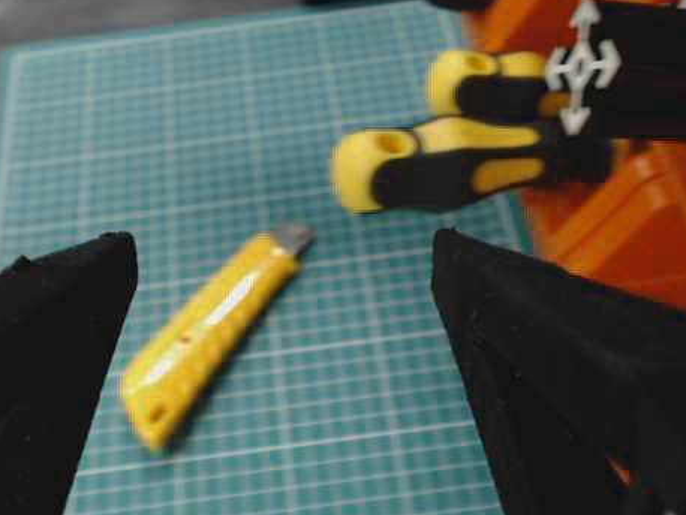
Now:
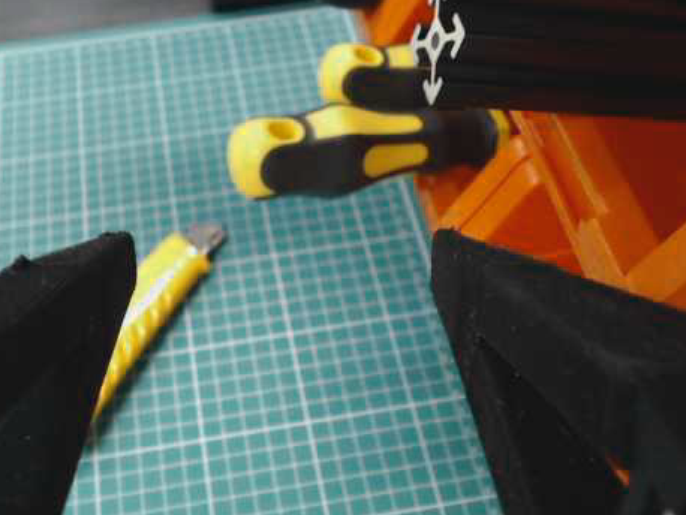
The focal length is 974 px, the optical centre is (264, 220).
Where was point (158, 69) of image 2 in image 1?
[247, 63]
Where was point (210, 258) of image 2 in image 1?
[298, 259]
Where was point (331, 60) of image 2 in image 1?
[441, 67]
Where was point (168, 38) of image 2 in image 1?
[258, 31]
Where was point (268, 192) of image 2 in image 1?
[376, 206]
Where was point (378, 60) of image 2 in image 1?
[490, 68]
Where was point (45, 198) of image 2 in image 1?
[132, 193]
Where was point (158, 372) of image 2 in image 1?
[241, 374]
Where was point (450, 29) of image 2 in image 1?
[598, 56]
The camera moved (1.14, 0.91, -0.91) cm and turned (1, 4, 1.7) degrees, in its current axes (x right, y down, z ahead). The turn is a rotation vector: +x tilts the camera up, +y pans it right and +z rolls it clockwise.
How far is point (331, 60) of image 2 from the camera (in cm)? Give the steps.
In image 1: (441, 67)
Lens distortion: small
With the camera's turn undone = (441, 67) rotated by (-1, -4, -1.7) degrees = (367, 82)
Disparity in x = 367 - 331 = 36 px
Pixels from centre = 367 - 264 = 103 px
Depth = (focal length * move right - pixels from centre * move ahead) / disparity = (974 * 1.14 - 103 * (-0.91)) / 36 = (1110.36 - (-93.73)) / 36 = 1204.09 / 36 = 33.4 cm
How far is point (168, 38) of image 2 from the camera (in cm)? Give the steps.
In image 1: (258, 31)
Lens distortion: small
With the camera's turn undone = (258, 31) rotated by (-1, -4, -1.7) degrees = (185, 49)
Disparity in x = 185 - 168 = 17 px
Pixels from centre = 185 - 264 = -79 px
Depth = (focal length * move right - pixels from centre * move ahead) / disparity = (974 * 1.14 - (-79) * (-0.91)) / 17 = (1110.36 - 71.89) / 17 = 1038.47 / 17 = 61.1 cm
